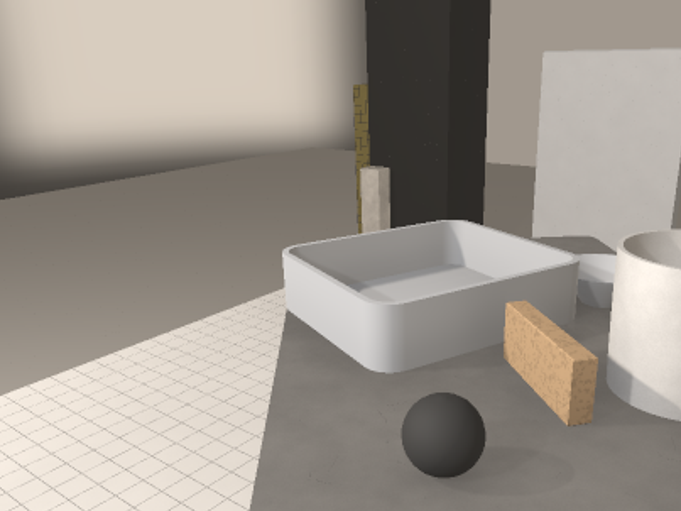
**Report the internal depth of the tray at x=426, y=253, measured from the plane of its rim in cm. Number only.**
4.4

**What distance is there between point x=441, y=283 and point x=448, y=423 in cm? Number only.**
30.2

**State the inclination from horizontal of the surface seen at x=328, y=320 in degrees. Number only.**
90

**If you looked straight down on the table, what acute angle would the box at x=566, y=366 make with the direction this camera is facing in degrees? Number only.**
8

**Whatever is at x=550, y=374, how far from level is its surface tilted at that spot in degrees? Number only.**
90

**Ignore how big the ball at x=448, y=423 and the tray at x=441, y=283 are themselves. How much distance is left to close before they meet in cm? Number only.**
9.5

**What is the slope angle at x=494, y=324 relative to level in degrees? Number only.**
90

